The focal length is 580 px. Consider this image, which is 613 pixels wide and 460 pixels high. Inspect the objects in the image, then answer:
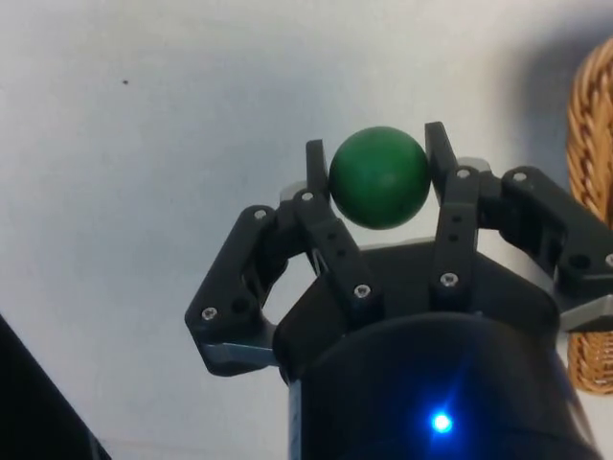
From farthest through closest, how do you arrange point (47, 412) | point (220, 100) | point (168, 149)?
point (47, 412) → point (168, 149) → point (220, 100)

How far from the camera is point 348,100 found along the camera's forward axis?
342 millimetres

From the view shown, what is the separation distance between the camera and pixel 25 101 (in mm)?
343

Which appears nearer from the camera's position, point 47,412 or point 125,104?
point 125,104

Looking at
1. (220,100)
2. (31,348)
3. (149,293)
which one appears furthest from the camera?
(31,348)

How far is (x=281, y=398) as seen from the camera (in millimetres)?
558

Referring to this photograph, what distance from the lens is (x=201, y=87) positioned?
33.7cm

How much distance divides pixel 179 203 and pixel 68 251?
0.10m

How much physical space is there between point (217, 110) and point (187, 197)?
0.235ft

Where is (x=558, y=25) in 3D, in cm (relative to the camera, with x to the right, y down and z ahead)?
(13.3, -11.4, 31.2)

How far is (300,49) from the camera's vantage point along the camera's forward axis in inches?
12.66

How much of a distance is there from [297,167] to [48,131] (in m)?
0.15

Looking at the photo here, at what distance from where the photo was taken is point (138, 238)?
1.367 feet

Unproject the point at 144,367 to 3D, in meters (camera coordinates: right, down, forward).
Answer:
(-0.147, 0.114, 0.524)

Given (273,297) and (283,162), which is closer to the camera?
(283,162)

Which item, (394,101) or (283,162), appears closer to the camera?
(394,101)

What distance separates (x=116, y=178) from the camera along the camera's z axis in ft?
1.25

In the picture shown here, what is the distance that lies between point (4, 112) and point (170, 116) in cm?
9.7

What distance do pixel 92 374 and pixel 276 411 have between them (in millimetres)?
176

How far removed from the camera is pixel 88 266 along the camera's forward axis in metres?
0.44

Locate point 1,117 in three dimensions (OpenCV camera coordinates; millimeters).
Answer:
(-183, -73, 351)

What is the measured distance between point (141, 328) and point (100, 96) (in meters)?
0.21

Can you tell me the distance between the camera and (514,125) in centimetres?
35.3
